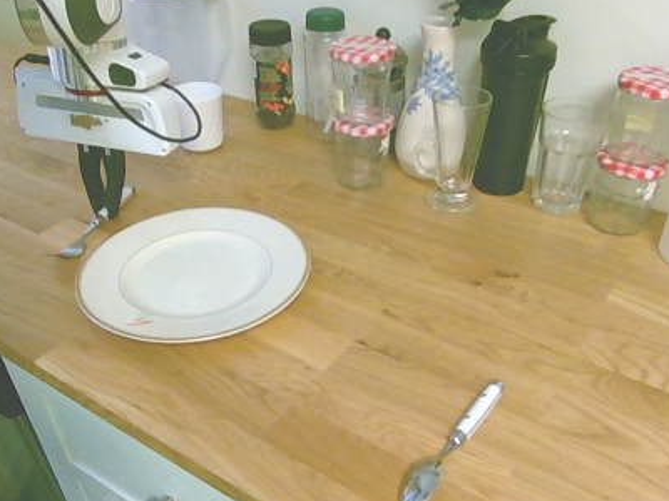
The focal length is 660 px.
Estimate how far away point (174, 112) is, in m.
0.777
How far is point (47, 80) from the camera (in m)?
0.769
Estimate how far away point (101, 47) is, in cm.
72.0
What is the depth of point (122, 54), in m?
0.741
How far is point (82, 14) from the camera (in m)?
0.620
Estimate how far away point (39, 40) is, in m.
0.638
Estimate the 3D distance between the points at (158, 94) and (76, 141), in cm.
13.0
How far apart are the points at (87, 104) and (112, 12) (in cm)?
13.9
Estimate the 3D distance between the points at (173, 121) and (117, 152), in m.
0.084
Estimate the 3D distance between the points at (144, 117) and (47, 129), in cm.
13.6
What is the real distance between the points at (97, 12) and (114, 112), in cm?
15.0
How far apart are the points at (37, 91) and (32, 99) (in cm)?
1.4
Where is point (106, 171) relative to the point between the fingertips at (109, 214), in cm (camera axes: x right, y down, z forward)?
1.1, -4.8, -4.5
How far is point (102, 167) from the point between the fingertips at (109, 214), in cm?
6.9
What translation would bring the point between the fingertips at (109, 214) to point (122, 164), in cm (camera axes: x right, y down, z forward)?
3.0, -5.7, -3.7
